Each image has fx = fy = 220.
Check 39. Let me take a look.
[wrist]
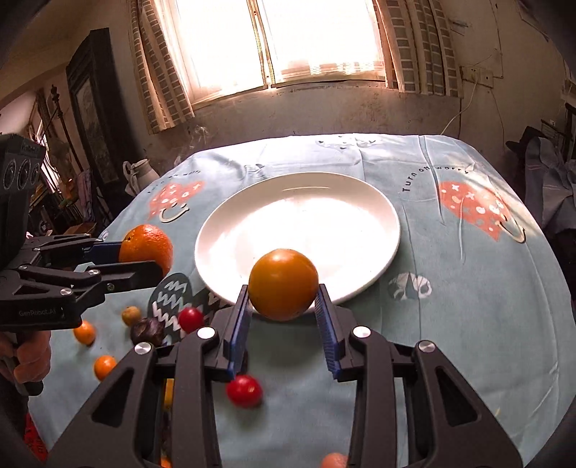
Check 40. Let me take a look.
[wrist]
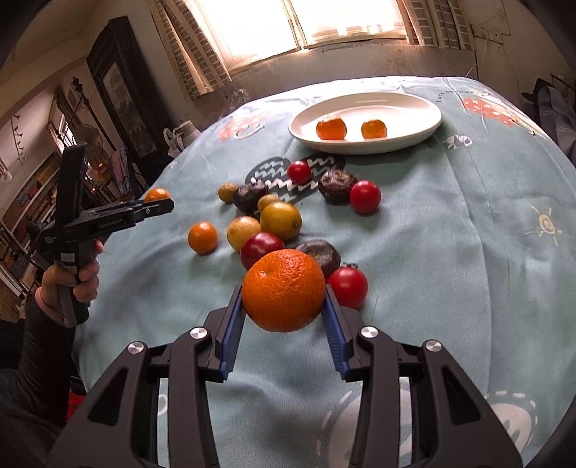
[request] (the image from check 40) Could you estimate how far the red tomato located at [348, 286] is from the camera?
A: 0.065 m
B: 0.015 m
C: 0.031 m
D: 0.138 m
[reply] D
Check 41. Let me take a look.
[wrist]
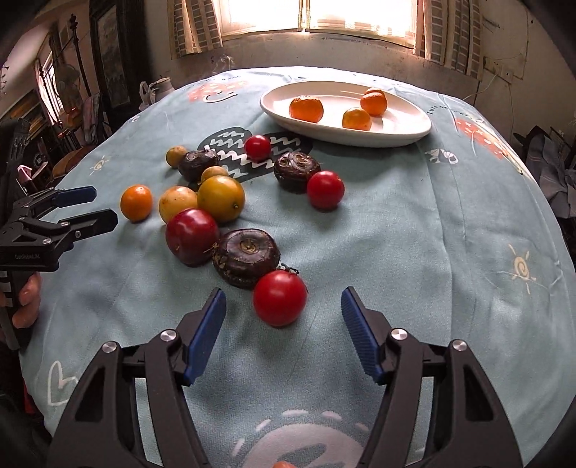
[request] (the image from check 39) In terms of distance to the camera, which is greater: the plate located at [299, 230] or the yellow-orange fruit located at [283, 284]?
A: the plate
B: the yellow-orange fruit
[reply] A
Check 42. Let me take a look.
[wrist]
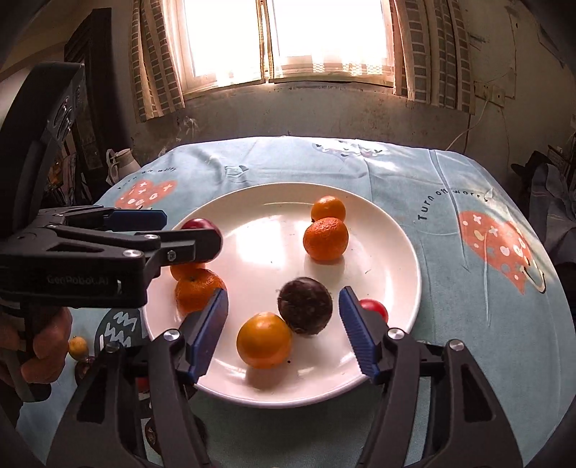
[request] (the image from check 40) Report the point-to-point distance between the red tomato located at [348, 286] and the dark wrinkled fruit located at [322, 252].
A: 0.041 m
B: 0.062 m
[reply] A
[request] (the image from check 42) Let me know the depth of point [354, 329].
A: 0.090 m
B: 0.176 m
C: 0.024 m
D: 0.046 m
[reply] A
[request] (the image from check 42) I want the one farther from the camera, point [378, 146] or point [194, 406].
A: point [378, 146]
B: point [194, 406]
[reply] A
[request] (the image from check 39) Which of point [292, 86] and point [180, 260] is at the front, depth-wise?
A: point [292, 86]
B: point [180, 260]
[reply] B
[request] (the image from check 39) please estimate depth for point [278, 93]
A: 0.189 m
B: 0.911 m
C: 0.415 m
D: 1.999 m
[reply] B
